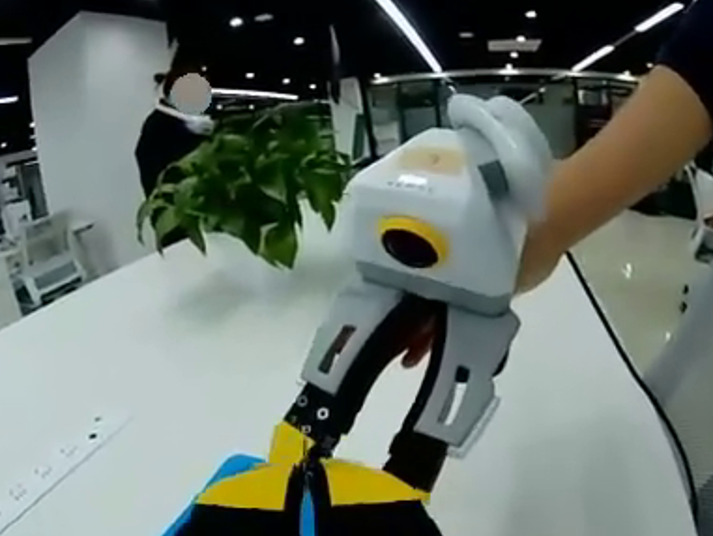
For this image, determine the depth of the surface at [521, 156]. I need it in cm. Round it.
13
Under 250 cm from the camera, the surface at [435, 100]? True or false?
false
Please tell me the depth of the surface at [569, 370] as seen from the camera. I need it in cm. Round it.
40
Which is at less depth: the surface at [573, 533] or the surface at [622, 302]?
surface at [573, 533]
